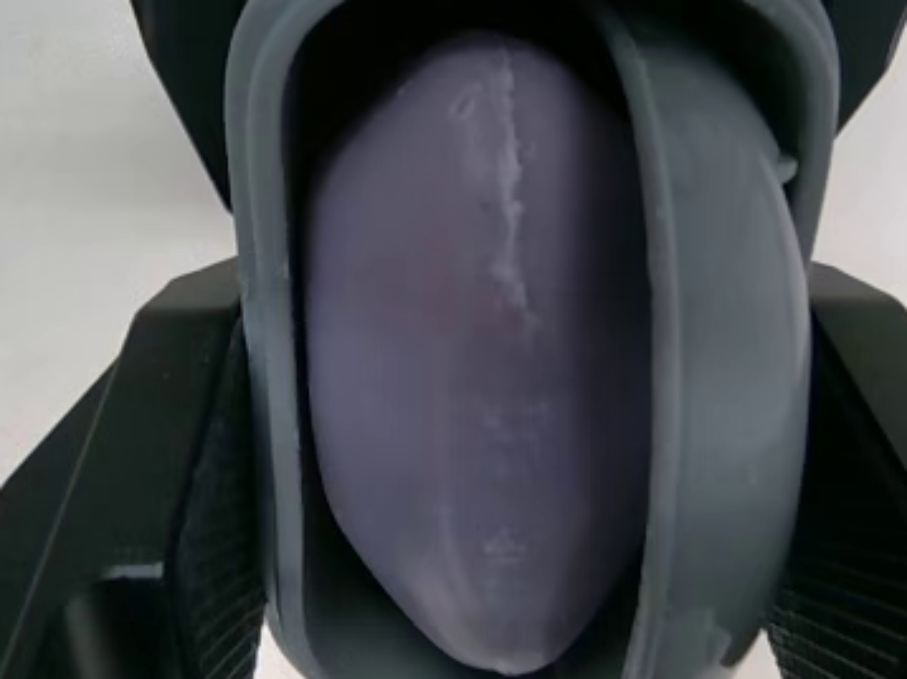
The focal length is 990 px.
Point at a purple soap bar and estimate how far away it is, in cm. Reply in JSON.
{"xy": [480, 300], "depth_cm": 5.7}
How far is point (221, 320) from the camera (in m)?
0.070
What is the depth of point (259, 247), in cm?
6.6
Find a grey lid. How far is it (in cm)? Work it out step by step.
Location: (733, 143)
Edges: (243, 289), (807, 325)
Size in the image = √((807 − 243)² + (325 − 289)²) = 565 px
True size ≈ 3.6 cm
Depth = focal length × true size / size in the image = 990 × 3.6 / 565 = 6.3 cm
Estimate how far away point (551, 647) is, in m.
0.063
